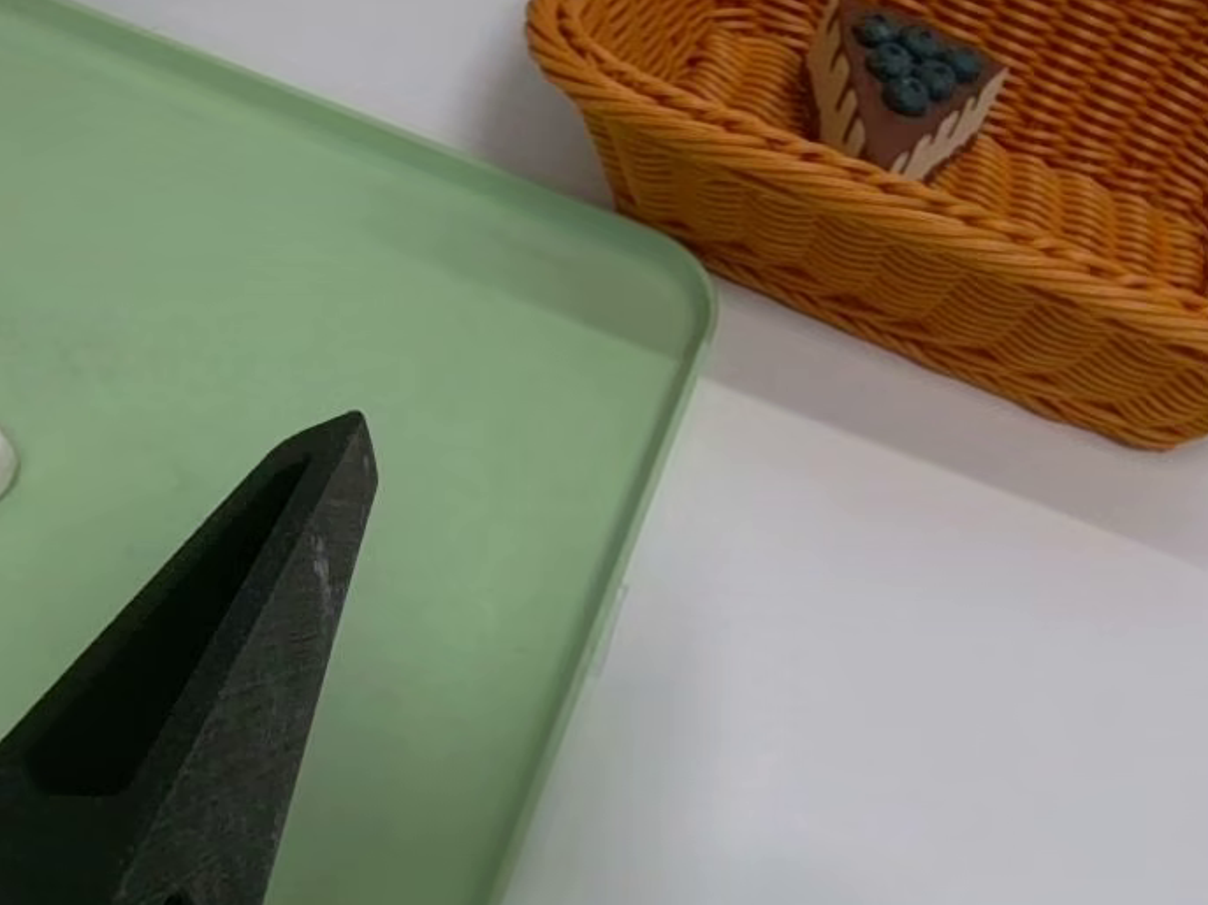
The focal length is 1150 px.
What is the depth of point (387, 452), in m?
0.334
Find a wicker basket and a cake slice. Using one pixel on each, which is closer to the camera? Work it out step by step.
Wicker basket: at (1193, 123), depth ≈ 45.3 cm
Cake slice: at (902, 83), depth ≈ 38.6 cm
Compare the depths: 38.6 < 45.3
Closer to the camera: cake slice
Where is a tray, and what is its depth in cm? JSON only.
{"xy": [183, 259], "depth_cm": 35.1}
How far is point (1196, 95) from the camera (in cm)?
44.7
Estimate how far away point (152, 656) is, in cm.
8.6
